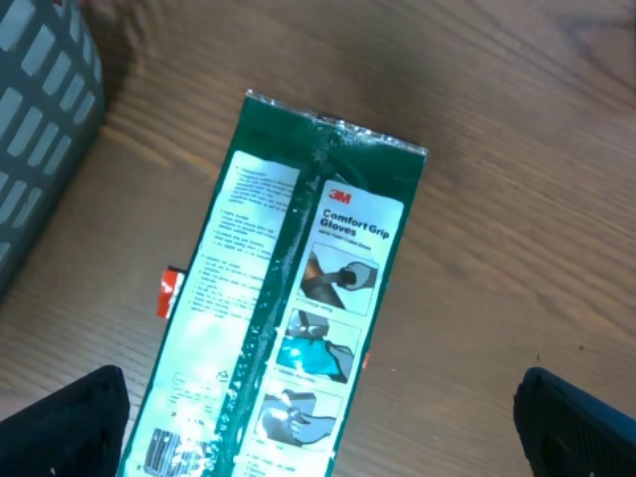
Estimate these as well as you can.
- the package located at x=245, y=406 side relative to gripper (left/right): Left
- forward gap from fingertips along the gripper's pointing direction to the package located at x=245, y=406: 13.6 cm
